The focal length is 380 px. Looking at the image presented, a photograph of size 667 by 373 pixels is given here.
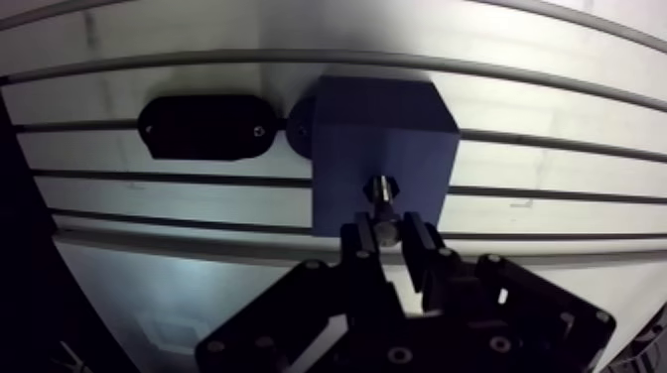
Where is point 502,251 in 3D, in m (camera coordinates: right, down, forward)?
(0.172, 0.057, 0.326)

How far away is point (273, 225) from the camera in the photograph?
31.9cm

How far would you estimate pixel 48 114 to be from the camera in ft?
0.86

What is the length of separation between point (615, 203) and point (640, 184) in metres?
0.03

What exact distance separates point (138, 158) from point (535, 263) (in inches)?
14.67

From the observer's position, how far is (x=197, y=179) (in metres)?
0.30

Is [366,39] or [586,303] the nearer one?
[586,303]

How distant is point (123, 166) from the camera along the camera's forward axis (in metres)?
0.29

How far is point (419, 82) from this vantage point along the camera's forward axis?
231 mm

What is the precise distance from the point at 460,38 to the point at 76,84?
0.28m

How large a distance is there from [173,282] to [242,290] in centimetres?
7.4

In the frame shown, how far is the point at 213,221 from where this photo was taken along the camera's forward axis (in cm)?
32.1

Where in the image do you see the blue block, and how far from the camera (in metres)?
(367,119), 0.189 metres

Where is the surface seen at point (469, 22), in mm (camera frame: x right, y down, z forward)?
(94, -105, 208)

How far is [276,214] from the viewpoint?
313 millimetres

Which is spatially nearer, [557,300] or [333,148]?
[557,300]

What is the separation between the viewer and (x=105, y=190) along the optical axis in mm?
309

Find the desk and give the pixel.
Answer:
[566,210]

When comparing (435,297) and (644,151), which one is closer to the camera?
(435,297)
